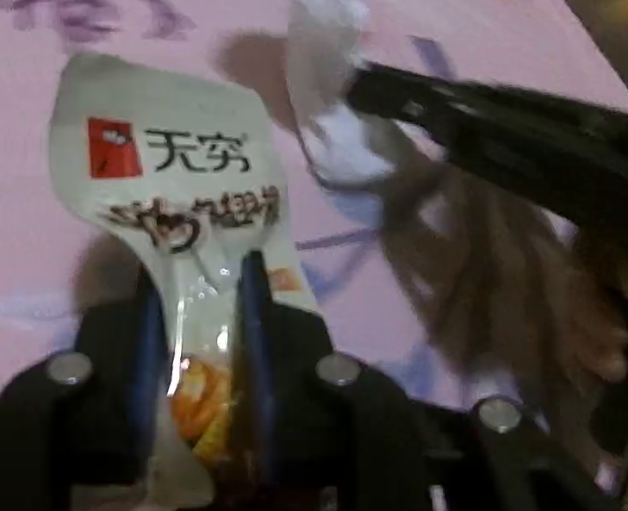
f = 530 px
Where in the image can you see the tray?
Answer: not in this picture
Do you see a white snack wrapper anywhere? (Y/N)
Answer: Y
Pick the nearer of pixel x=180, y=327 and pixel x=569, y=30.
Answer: pixel x=180, y=327
